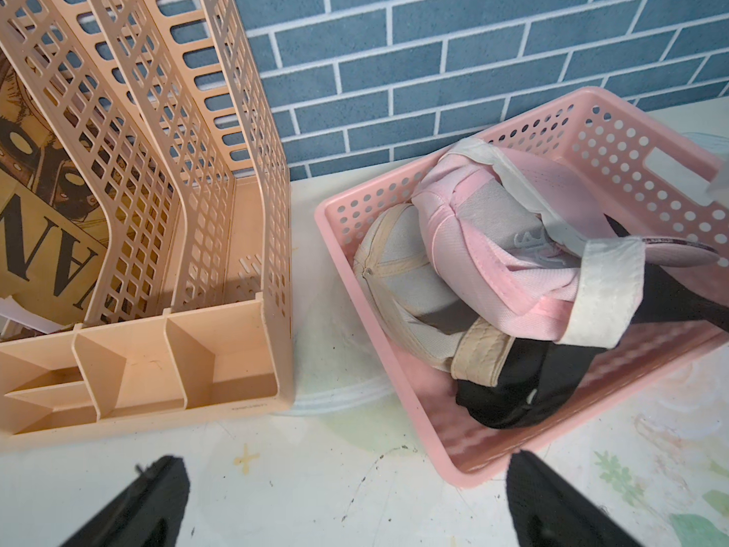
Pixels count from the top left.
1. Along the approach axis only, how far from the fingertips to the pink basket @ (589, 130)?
approximately 34.4 cm
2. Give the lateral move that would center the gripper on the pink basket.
right: 27.7 cm
